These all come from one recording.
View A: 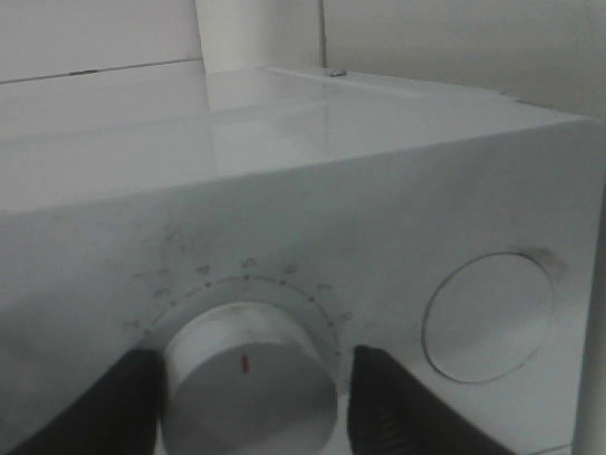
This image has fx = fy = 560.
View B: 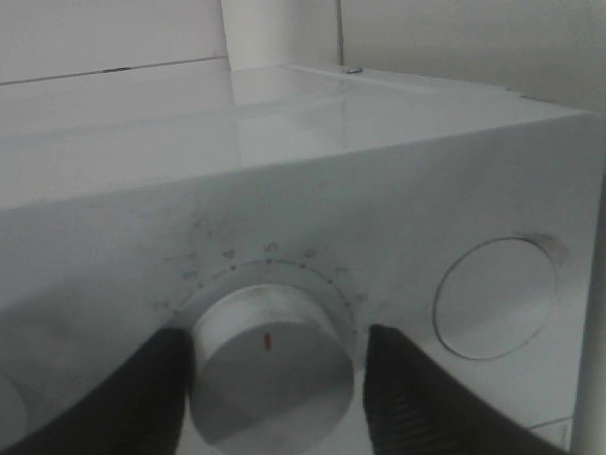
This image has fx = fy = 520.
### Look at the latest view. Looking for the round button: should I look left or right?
right

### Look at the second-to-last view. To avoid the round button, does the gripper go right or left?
left

